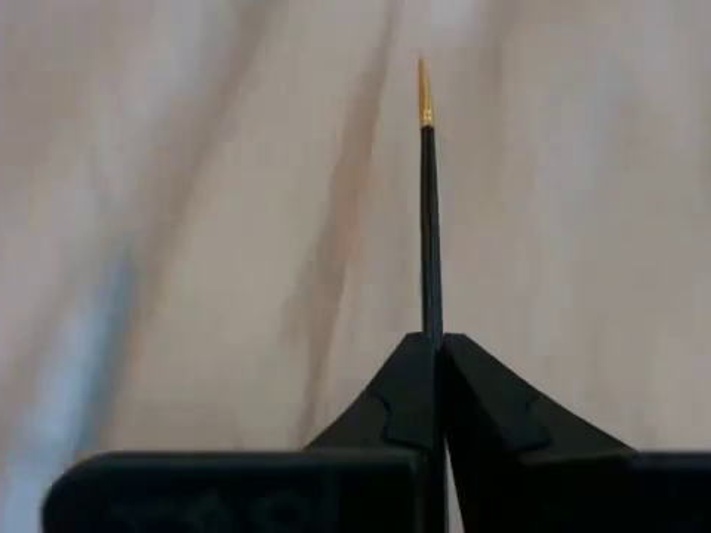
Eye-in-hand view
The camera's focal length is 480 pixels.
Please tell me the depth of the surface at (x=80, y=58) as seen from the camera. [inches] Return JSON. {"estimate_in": 6.3}
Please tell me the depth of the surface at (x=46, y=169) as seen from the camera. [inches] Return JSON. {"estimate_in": 5.5}
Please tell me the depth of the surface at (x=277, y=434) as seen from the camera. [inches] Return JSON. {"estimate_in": 4.5}
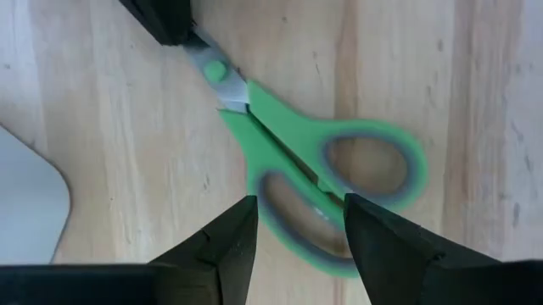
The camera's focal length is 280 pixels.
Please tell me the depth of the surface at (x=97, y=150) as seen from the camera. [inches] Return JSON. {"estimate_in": 6.8}
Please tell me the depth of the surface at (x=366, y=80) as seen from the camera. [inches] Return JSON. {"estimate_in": 4.9}
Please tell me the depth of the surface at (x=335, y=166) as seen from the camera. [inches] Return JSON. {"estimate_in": 5.2}
